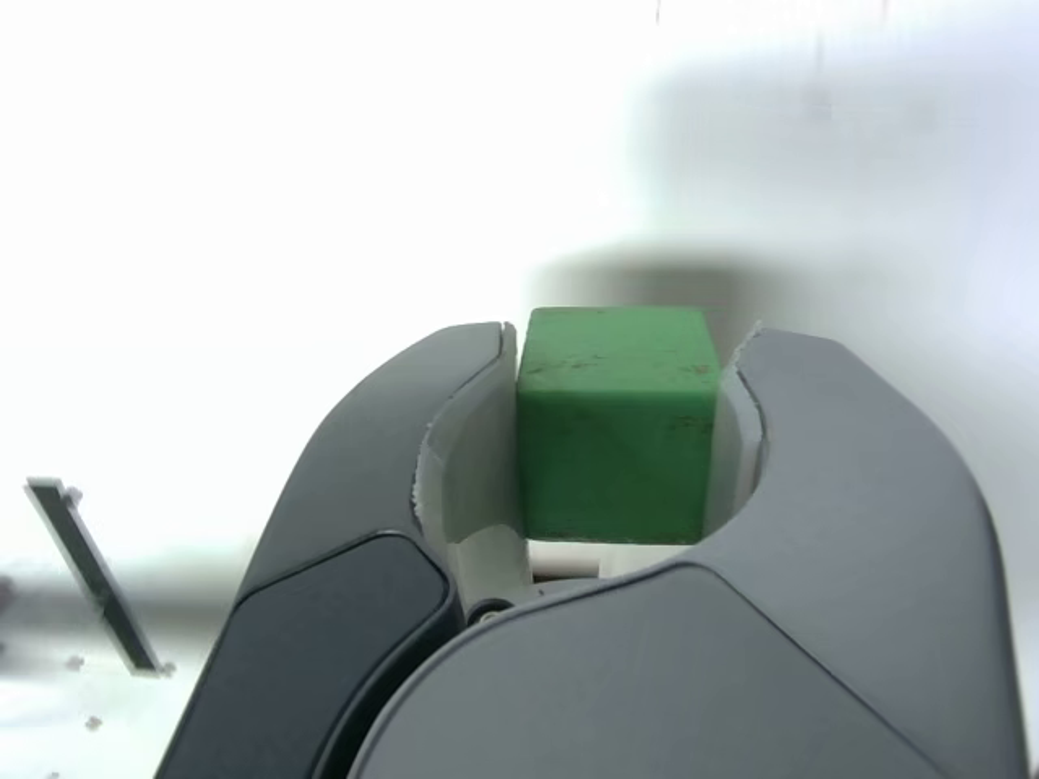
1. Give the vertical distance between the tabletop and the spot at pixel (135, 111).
0.0 centimetres
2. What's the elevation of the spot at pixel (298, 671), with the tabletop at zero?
18.2 centimetres
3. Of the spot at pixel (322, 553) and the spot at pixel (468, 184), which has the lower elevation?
the spot at pixel (468, 184)
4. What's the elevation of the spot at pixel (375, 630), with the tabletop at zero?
17.7 centimetres
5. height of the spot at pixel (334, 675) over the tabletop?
18.2 centimetres
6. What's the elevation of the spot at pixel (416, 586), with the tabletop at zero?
17.1 centimetres
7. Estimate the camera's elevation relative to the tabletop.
21.8 centimetres
